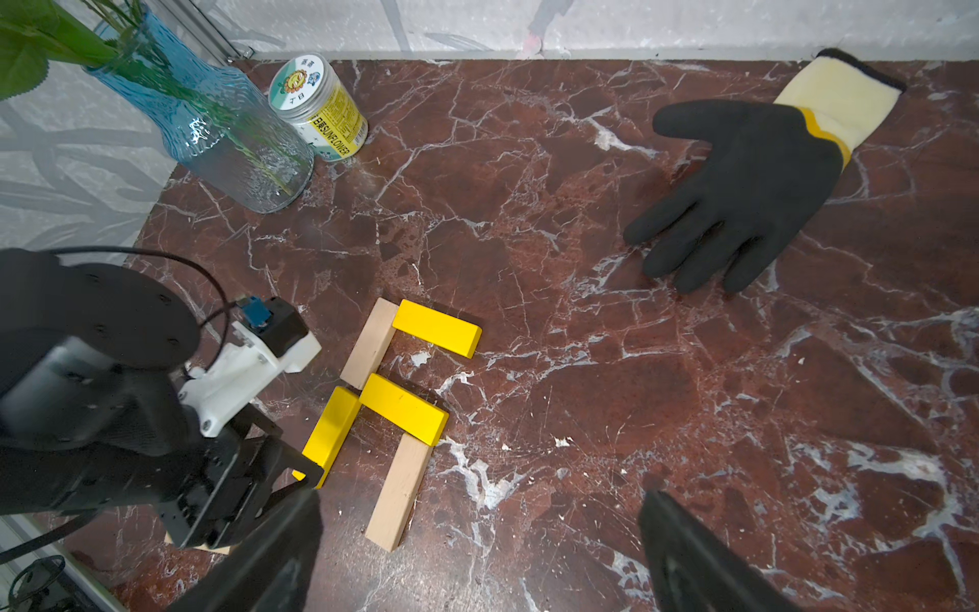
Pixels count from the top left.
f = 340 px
**Question:** Ignoring left-right and up-down, how far ahead of the fingers along the gripper's axis is the yellow bar seen at (443, 330)?
[1] 44.3 cm
[2] 23.7 cm
[3] 12.7 cm
[4] 6.8 cm
**Answer:** 2

**Question:** How do I get my jaws over to the black glove seen at (742, 207)? Need all three directions.
[1] right by 22.1 cm, down by 2.9 cm, forward by 23.4 cm
[2] left by 22.1 cm, up by 2.9 cm, forward by 23.4 cm
[3] left by 22.1 cm, down by 2.9 cm, forward by 23.4 cm
[4] right by 22.1 cm, up by 2.9 cm, forward by 23.4 cm
**Answer:** 4

**Question:** Is the pale wood block seen at (409, 464) less than 17 cm from the gripper's fingertips?
[1] Yes
[2] No
**Answer:** 2

**Question:** What's the left-right separation from the fingertips to the yellow bar seen at (443, 330)?
[1] right by 3.8 cm
[2] left by 3.8 cm
**Answer:** 2

